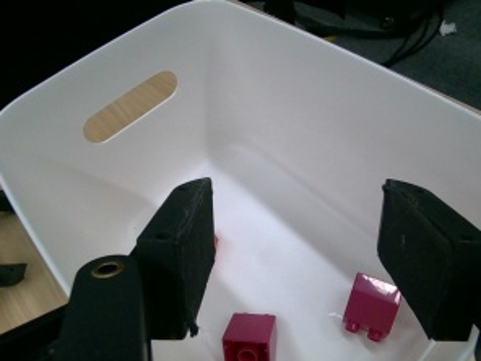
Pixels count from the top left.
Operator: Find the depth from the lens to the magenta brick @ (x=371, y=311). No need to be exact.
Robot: 23 centimetres
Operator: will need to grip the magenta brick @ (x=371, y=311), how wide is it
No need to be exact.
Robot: 3 centimetres
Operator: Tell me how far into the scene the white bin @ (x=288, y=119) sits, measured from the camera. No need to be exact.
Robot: 29 centimetres
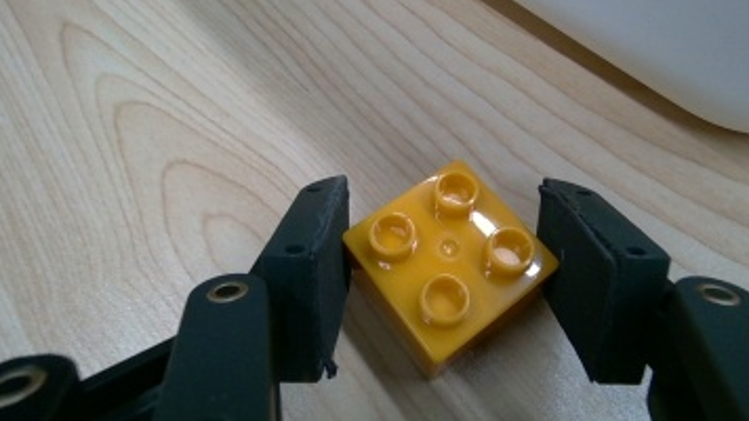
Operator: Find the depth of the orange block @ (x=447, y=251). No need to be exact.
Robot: 8 centimetres
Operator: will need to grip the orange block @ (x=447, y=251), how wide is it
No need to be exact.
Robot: 3 centimetres
